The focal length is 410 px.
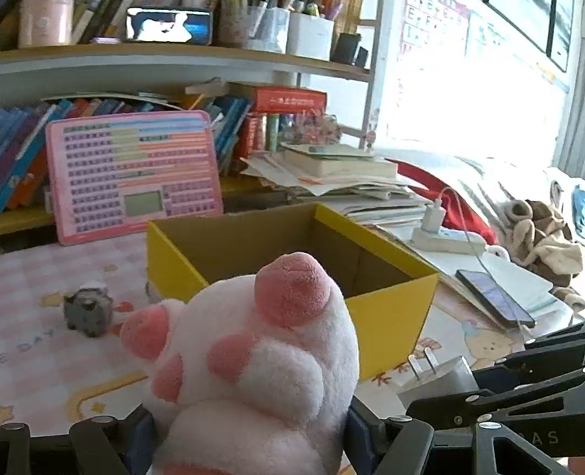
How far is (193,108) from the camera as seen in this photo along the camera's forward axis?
808mm

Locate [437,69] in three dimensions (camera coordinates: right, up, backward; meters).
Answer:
(0.617, 0.724, -1.566)

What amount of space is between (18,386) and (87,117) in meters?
0.489

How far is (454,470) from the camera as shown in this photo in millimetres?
82

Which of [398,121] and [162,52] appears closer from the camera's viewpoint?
[162,52]

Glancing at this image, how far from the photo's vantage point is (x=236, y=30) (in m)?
0.729

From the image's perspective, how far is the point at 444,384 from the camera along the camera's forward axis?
8.03 inches

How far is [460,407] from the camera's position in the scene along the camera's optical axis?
0.594 ft

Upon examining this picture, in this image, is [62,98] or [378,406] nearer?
[378,406]

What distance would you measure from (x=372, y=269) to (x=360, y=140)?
607 millimetres

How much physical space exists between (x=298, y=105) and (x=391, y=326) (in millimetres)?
731

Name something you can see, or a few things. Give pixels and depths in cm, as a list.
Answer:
- pink plush (257, 389): 10.0 cm

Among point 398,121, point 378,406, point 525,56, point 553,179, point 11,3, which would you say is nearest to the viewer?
point 378,406

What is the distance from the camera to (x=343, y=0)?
0.885 metres

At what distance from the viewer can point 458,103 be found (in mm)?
1734

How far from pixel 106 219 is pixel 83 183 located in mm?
76

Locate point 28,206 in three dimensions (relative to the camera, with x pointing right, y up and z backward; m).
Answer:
(-0.479, 0.074, -0.643)

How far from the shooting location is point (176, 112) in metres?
0.749
